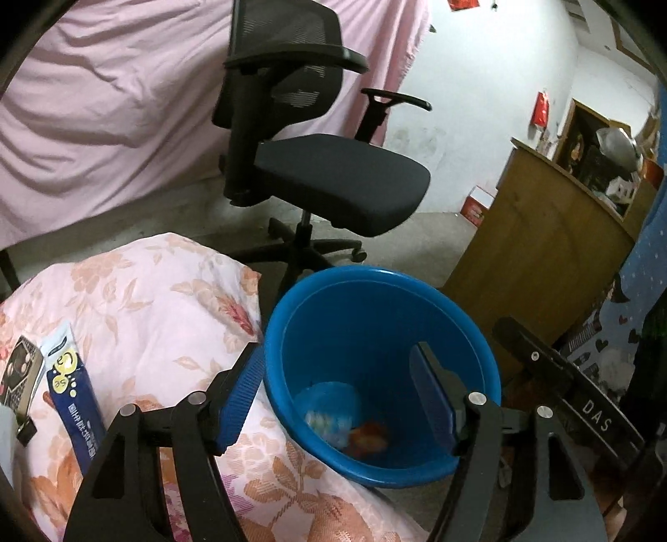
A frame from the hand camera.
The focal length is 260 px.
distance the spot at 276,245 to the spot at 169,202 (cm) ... 51
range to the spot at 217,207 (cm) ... 97
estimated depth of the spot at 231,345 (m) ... 0.18
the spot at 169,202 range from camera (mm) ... 833
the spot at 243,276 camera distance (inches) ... 12
